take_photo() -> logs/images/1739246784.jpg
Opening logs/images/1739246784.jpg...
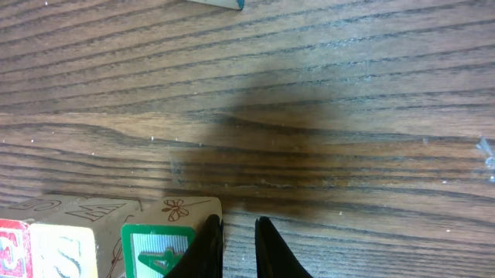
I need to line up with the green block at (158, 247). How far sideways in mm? 29 to the left
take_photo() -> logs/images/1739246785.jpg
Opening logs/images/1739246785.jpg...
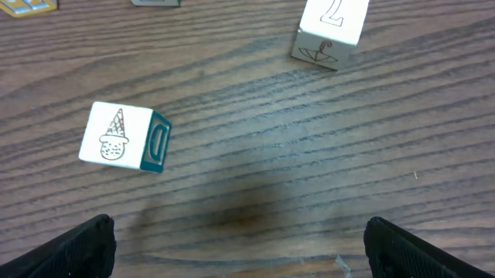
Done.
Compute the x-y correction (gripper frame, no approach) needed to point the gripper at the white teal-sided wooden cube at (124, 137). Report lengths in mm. 57 to the left, 22 up
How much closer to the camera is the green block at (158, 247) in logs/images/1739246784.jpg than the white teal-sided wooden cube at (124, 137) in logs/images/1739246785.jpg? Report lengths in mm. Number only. 33
